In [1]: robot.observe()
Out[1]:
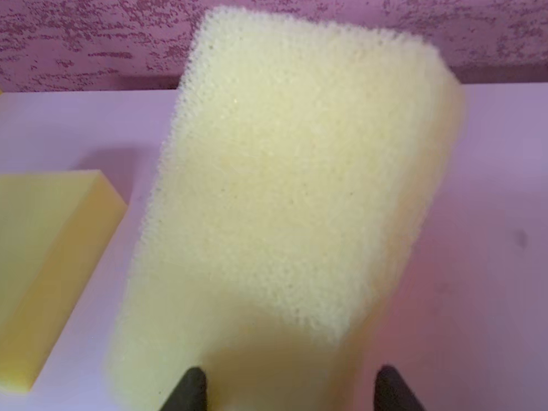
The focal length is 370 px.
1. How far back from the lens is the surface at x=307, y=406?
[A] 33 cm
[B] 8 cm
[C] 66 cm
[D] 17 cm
B
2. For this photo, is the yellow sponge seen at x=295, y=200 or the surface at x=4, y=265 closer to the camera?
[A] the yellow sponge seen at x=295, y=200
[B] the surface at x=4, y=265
A
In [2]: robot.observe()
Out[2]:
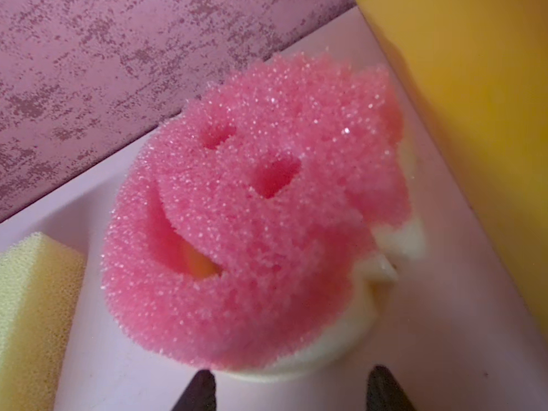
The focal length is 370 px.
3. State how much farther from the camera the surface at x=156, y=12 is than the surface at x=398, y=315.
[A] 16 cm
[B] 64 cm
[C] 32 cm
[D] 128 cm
A
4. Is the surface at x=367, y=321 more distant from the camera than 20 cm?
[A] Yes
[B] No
B
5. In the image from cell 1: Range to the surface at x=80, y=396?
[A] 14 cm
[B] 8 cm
A
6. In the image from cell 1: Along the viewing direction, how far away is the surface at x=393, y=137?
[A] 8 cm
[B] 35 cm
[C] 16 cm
A
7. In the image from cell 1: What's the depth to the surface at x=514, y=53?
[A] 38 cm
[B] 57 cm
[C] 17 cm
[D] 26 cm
D
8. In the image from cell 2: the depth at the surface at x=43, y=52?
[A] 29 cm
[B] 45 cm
A
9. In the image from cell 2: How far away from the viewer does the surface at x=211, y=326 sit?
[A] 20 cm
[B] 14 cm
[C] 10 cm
C
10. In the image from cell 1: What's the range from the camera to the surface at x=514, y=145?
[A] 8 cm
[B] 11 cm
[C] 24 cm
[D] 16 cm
D
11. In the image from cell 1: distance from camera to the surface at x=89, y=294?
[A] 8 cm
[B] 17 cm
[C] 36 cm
B
